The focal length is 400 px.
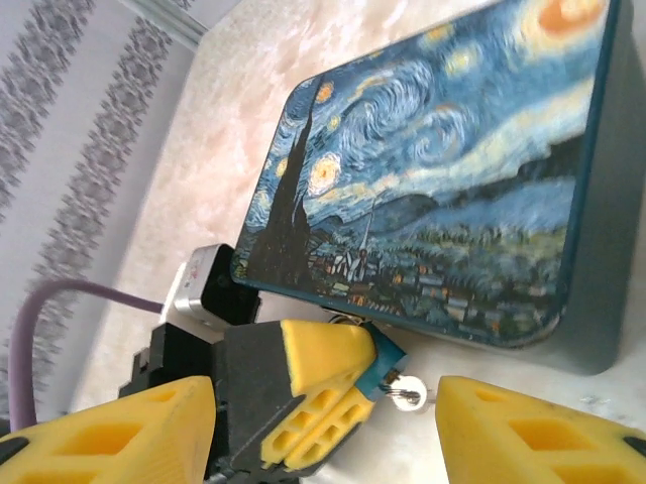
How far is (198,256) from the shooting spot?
229mm

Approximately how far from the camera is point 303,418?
0.16m

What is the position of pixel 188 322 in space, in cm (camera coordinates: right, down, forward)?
(-7.5, 4.2, 21.9)

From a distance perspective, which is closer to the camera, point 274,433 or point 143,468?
point 143,468

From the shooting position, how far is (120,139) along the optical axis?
70.6 centimetres

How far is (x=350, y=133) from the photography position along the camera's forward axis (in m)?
0.19

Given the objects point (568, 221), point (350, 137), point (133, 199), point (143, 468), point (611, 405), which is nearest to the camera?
point (143, 468)

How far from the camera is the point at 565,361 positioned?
0.426ft

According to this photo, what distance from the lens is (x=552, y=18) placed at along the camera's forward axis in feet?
0.42

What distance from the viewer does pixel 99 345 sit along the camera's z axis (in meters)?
0.61

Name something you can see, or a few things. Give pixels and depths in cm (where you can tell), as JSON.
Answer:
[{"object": "box", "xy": [444, 171], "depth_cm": 14.0}, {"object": "cable", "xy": [43, 295]}, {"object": "small ring", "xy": [409, 391]}]

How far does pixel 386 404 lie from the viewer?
0.710ft

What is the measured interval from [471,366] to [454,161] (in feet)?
0.34

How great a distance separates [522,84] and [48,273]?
72.0cm

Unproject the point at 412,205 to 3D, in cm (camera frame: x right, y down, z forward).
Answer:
(3.3, -1.5, 14.6)

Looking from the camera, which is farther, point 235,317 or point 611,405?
point 235,317

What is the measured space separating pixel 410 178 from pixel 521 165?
0.04 meters

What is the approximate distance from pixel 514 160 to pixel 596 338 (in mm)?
64
